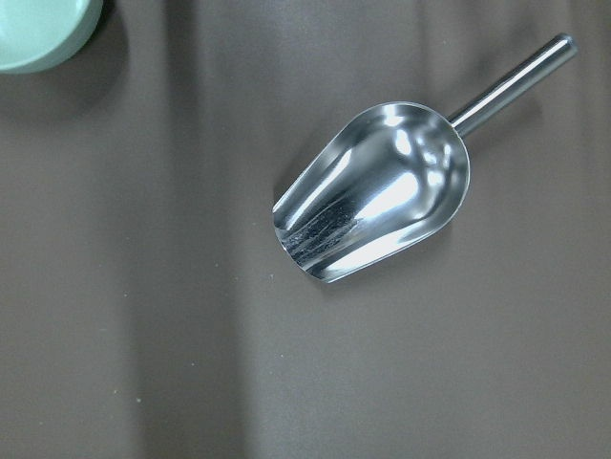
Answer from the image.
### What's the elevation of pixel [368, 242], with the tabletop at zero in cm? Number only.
1.9

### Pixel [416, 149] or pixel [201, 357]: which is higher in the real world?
pixel [416, 149]

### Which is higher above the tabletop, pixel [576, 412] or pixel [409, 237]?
pixel [409, 237]

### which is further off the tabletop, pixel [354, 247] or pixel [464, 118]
pixel [464, 118]

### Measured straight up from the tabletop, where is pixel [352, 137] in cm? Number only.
3.0

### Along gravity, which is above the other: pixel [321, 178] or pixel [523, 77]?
pixel [523, 77]

